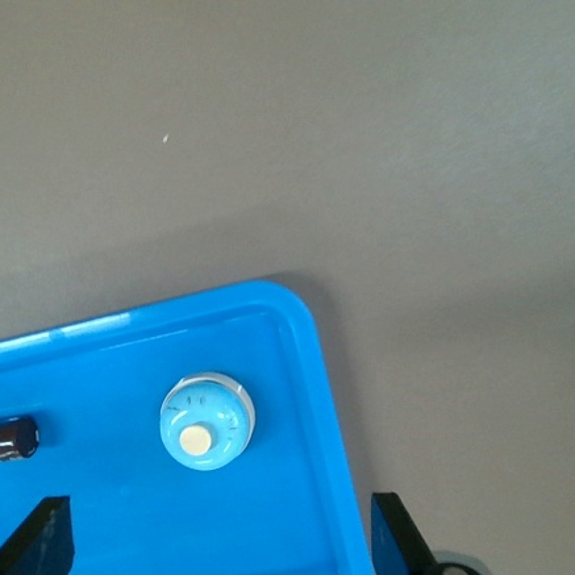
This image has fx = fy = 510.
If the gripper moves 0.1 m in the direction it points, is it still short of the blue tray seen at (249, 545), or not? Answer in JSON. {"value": true}
